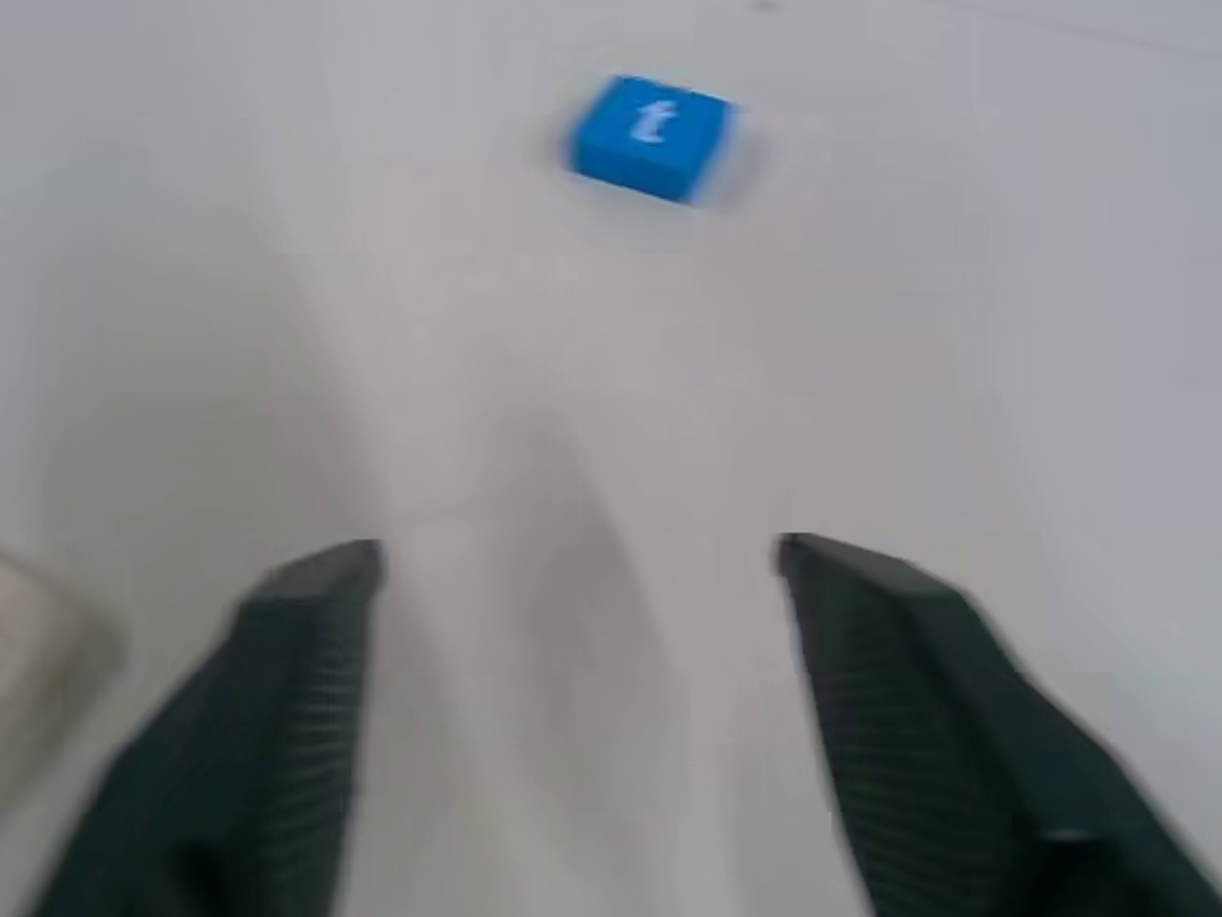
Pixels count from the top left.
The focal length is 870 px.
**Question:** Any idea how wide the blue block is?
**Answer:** Around 3.1 cm, I'd say.

